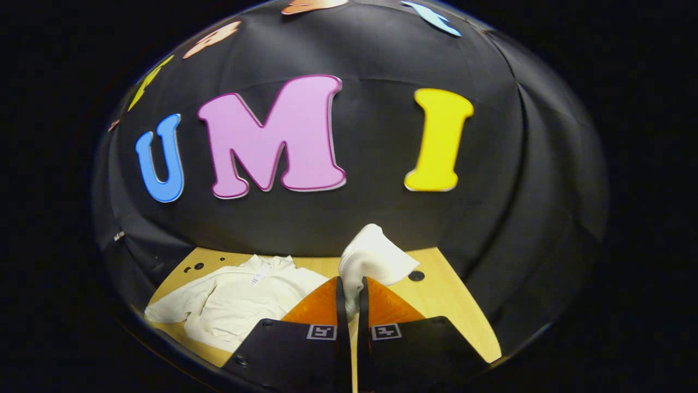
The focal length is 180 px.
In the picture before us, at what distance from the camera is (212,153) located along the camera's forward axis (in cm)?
31.8

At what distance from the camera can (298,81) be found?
0.275 m

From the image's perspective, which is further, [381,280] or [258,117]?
[258,117]

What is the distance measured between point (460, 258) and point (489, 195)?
31.6 cm

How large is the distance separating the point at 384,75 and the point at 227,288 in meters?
0.800

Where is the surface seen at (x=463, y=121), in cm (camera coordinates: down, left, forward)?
(-23.4, -29.4, 33.7)

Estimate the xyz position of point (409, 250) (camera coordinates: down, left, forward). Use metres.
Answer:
(0.204, -0.218, 0.596)

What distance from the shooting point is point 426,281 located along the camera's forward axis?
17.77 inches

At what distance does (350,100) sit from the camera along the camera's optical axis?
31.1 cm

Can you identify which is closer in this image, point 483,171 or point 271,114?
point 271,114

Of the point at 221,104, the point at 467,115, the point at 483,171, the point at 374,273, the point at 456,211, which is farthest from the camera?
the point at 456,211

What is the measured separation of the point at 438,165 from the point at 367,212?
0.770 ft

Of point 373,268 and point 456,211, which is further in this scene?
point 456,211

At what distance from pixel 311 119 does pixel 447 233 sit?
0.595 meters

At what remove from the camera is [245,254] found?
597mm

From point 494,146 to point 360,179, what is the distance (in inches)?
17.17

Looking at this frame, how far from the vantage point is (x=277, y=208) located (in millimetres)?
428

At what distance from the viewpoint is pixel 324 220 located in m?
0.467

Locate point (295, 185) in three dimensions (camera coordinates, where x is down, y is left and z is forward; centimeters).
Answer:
(-4.1, 12.7, 39.1)

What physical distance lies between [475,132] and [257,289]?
821mm

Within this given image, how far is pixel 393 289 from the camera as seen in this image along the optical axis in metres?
0.442

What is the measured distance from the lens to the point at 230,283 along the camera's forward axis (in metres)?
0.426

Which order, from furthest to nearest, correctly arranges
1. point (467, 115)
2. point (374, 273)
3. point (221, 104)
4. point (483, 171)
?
point (483, 171), point (467, 115), point (221, 104), point (374, 273)
